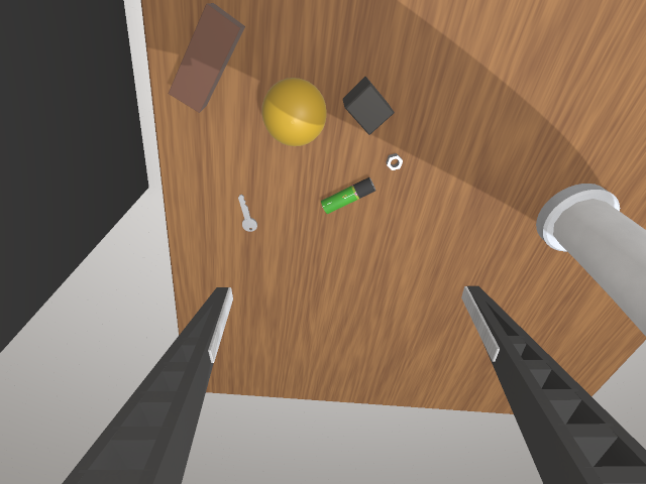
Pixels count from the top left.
Is the ball at [294, 112] at a shallower depth than the battery at [348, 196]?
[A] No [B] Yes
B
Give me the depth of the key at [247, 218].
[A] 78.7 centimeters [B] 26.4 centimeters [C] 15.3 centimeters [D] 45.6 centimeters
D
Which is closer to the camera if you compare the nut at [394, 165] and the surface at [316, 452]?
[A] the nut at [394, 165] [B] the surface at [316, 452]
A
What's the range from the camera to the surface at [466, 415]?
[A] 213.9 centimeters [B] 129.2 centimeters
A
The block at [367, 106] — depth?
[A] 68.6 centimeters [B] 8.6 centimeters [C] 17.2 centimeters [D] 34.4 centimeters
D
Depth of the surface at [133, 229] from the viewer?
[A] 78.1 centimeters [B] 138.5 centimeters
B
Which one is closer to the lens, the surface at [291, 111] or the surface at [246, 460], in this image?
[A] the surface at [291, 111] [B] the surface at [246, 460]
A
What's the distance to the surface at [292, 467] from the camera position?
[A] 541.0 centimeters [B] 246.2 centimeters
B
